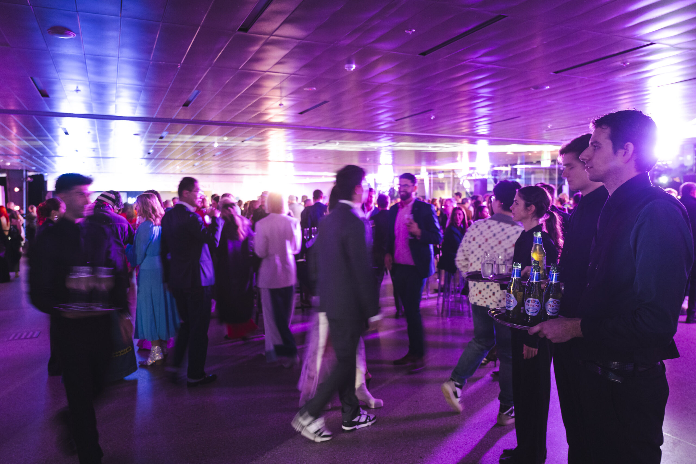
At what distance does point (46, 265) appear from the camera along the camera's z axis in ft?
6.87

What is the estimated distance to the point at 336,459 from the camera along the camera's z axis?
2535 mm

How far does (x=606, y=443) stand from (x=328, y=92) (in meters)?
6.69

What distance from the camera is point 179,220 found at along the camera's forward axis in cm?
353

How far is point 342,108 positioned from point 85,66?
4431 mm

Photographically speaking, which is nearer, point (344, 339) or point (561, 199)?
point (344, 339)

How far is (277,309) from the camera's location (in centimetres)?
399

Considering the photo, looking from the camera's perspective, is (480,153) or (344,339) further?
(480,153)

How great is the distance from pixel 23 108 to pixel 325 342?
8594 mm

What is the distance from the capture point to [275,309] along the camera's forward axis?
3992 mm

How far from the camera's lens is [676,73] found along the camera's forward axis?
6.40 metres

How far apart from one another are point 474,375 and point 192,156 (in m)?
14.4

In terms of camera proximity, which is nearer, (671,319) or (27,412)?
(671,319)

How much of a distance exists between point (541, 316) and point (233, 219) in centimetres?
343

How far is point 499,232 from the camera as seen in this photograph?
9.60 ft

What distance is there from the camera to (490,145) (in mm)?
14070

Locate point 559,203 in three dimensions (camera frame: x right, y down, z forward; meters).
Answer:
(4.64, -0.63, 9.44)

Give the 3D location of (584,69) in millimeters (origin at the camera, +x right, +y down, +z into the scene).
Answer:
(3368, -2315, 6133)

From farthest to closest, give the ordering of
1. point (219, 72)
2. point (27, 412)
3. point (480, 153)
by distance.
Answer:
1. point (480, 153)
2. point (219, 72)
3. point (27, 412)

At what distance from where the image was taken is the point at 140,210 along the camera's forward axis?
4.00 m

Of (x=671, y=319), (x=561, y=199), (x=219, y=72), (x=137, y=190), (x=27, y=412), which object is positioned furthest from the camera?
(x=137, y=190)

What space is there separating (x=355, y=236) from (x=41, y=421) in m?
2.60

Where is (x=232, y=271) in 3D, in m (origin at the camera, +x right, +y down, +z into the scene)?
(-1.23, 0.42, 4.57)
